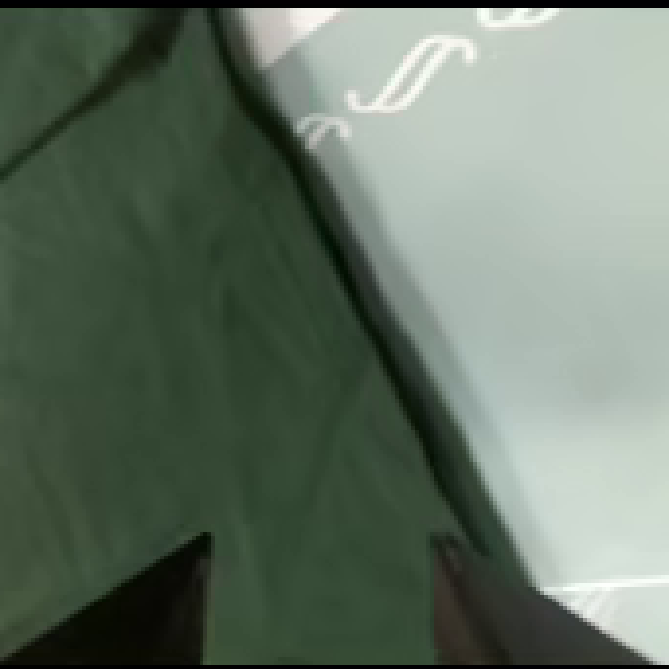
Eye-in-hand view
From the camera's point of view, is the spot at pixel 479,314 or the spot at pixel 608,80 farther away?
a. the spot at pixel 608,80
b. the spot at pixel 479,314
b.
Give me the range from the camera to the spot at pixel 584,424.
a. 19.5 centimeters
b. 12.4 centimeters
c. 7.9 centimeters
a.
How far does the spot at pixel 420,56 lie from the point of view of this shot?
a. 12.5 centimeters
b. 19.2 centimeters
b.
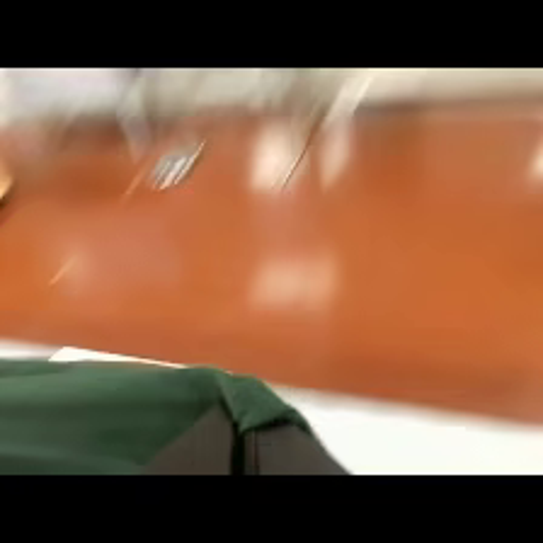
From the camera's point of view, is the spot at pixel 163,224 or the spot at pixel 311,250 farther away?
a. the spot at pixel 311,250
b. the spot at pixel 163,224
b.
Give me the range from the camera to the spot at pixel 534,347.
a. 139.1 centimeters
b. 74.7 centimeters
b.
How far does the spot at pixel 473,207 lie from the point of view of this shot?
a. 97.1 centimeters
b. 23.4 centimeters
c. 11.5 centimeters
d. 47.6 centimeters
a.
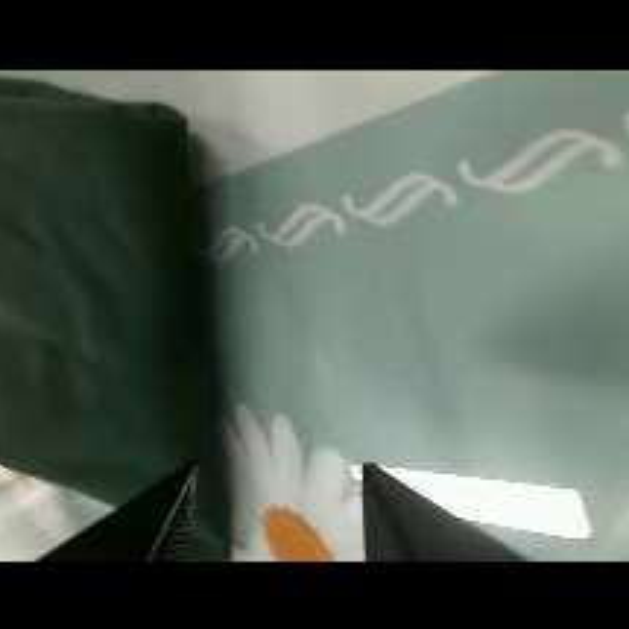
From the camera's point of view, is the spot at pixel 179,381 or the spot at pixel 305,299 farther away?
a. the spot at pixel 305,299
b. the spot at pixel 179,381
b.
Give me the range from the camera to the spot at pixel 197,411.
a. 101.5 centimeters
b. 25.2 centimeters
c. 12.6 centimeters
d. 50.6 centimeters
b.
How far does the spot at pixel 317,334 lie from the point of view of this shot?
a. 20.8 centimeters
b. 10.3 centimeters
a.
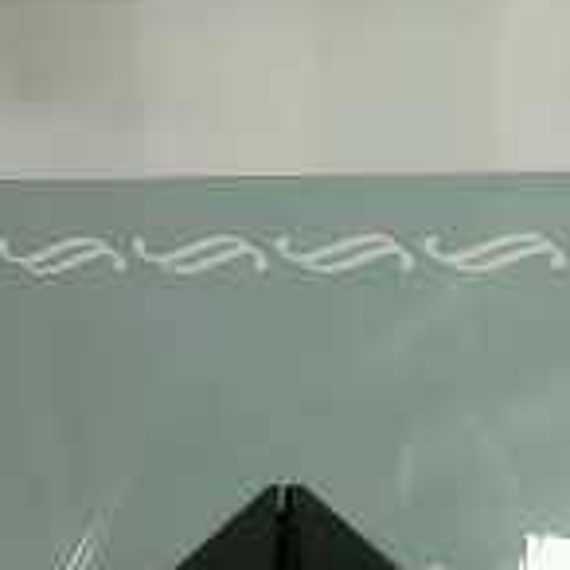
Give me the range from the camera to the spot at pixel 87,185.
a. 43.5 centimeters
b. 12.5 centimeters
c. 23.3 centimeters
c.
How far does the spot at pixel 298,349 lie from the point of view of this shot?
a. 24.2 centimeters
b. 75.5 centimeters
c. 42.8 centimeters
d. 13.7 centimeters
a.
